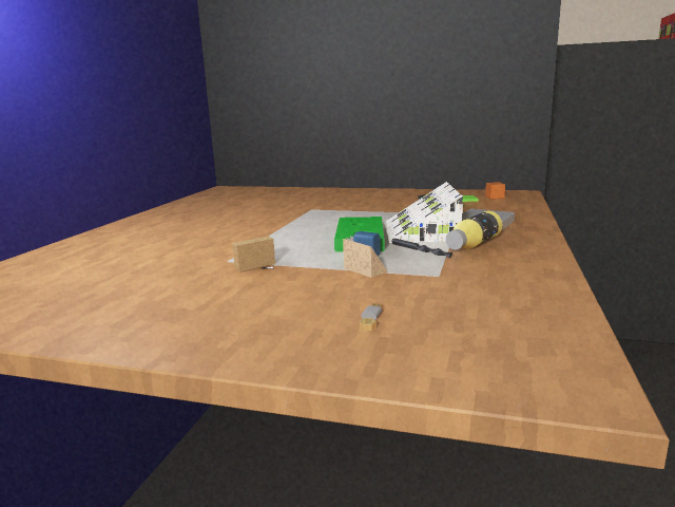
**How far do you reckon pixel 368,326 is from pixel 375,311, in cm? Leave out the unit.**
4

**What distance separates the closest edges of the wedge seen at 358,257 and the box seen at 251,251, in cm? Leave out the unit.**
11

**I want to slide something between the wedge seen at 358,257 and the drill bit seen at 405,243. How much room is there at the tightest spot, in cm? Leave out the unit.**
10

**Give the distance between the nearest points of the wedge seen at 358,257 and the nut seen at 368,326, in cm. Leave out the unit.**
15

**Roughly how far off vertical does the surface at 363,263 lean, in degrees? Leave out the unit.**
0

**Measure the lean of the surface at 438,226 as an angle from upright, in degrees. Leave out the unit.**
0

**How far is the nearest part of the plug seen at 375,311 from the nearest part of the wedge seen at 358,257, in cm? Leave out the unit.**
10

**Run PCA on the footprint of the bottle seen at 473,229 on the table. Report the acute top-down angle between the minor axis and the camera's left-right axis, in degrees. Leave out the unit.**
42

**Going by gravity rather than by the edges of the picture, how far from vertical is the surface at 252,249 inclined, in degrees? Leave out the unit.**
0

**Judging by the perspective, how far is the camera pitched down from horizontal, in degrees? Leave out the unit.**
17

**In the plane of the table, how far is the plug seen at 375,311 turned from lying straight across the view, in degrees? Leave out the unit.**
68

